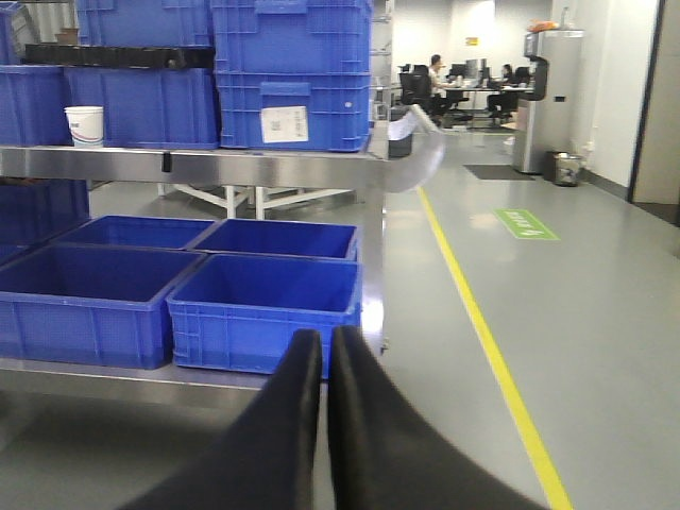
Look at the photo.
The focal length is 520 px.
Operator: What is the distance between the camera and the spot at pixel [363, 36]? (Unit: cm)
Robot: roughly 112.5 cm
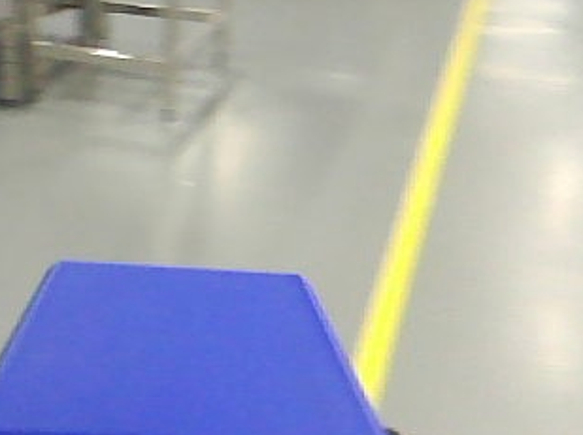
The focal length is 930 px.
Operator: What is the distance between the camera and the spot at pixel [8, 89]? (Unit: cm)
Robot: roughly 292.0 cm
